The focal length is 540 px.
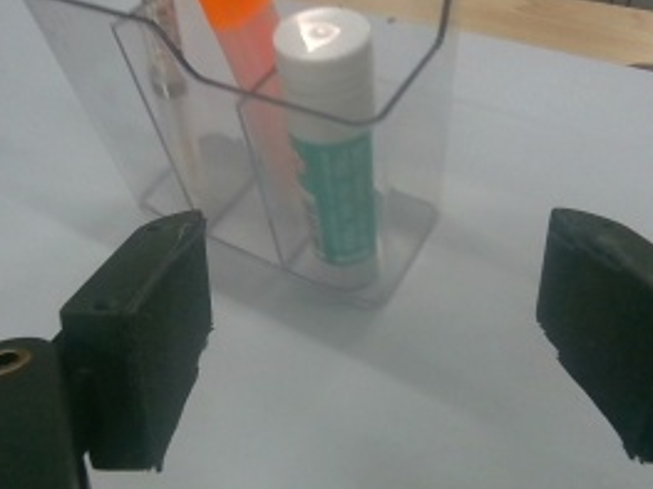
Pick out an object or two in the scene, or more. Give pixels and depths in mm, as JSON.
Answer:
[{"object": "organizer", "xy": [408, 40], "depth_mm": 173}]

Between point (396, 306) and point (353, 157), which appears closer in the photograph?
point (353, 157)

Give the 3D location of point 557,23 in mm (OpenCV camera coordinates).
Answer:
(150, -143, 347)

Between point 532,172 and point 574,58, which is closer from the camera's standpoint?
point 532,172

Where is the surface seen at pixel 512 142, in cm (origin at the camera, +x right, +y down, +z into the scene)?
(8.8, -4.8, 25.3)

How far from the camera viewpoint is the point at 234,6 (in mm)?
170

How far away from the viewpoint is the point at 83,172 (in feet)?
0.877

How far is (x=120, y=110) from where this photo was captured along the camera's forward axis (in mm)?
189

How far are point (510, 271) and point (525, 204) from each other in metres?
0.037

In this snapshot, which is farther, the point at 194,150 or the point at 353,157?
the point at 194,150

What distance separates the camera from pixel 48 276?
0.226 meters

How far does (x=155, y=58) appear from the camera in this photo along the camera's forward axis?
15.5 centimetres

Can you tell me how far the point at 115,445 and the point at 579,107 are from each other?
0.860 ft

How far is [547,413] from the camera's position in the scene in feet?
0.561

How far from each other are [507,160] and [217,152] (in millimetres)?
138

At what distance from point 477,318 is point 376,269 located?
4.1 centimetres

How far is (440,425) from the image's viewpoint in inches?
6.76

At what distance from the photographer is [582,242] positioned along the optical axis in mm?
87
